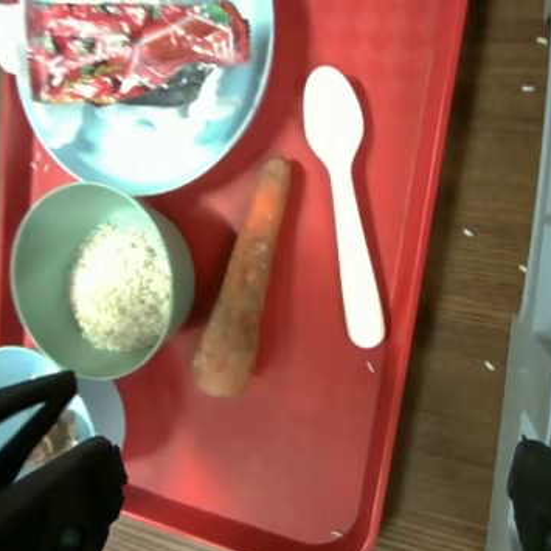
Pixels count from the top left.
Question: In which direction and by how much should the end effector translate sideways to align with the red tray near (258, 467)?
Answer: left by 37mm

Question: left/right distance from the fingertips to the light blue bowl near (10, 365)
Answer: left by 207mm

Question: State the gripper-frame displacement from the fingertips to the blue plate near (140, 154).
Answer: left by 112mm / up by 10mm / forward by 252mm

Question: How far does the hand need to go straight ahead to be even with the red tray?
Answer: about 178mm

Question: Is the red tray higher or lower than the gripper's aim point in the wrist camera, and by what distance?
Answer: down by 181mm

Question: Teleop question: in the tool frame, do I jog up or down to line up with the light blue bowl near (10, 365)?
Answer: down

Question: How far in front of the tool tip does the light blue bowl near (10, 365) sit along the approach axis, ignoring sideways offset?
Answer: about 211mm

